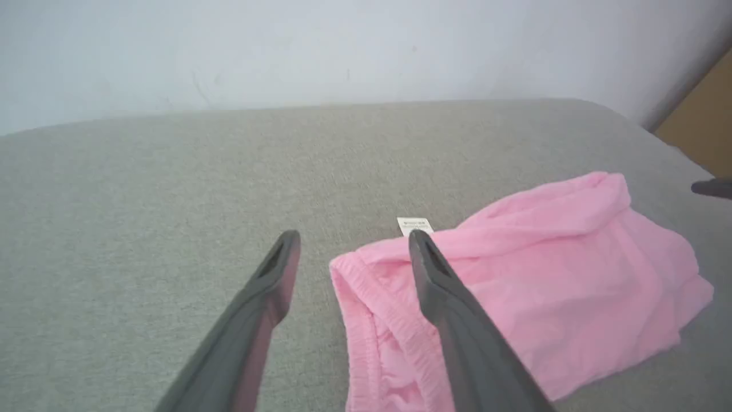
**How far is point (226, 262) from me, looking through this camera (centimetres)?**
Around 21.4 cm.

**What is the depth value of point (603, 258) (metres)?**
Around 0.239 m.

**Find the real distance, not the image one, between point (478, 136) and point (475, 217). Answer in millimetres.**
Around 180 mm.

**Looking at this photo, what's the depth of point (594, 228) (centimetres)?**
Around 25.8 cm.

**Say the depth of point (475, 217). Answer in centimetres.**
Around 25.3 cm.

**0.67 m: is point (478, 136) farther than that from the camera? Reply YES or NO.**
NO.

